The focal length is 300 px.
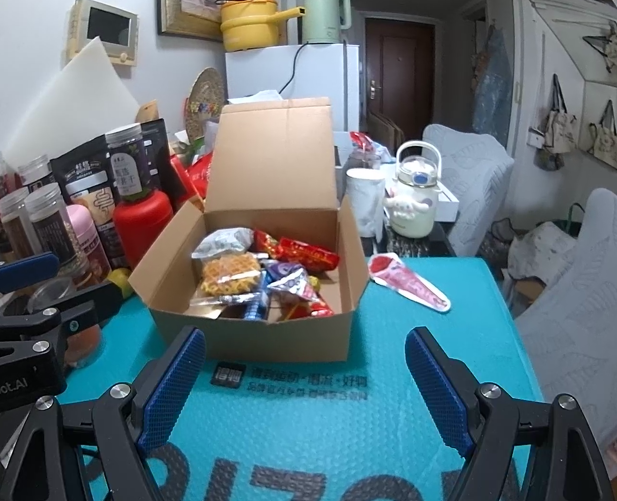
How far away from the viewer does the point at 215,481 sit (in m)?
0.210

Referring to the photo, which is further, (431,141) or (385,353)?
(431,141)

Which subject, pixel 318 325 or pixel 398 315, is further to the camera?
pixel 398 315

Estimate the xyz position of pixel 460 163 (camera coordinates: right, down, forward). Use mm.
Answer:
(420, -238, 719)

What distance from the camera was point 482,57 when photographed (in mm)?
1604

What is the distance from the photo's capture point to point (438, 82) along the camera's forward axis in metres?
3.057

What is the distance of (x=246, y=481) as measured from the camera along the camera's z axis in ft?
0.700

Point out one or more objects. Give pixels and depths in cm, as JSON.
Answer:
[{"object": "red cone-shaped packet", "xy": [408, 285], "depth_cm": 43.8}, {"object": "open brown cardboard box", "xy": [254, 284], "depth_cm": 37.5}]

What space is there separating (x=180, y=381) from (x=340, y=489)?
0.731 feet

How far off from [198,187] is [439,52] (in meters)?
3.738

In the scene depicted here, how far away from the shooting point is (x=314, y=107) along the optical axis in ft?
1.781

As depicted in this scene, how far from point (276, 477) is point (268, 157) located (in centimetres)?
48.2

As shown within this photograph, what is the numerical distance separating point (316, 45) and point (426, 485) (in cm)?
117.5

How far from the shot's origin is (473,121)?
5.822 feet

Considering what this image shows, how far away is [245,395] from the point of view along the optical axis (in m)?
0.301

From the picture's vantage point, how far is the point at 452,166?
0.747m

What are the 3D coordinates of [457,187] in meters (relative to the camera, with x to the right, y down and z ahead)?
(0.390, -0.162, 0.694)

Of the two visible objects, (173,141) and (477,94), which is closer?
(173,141)
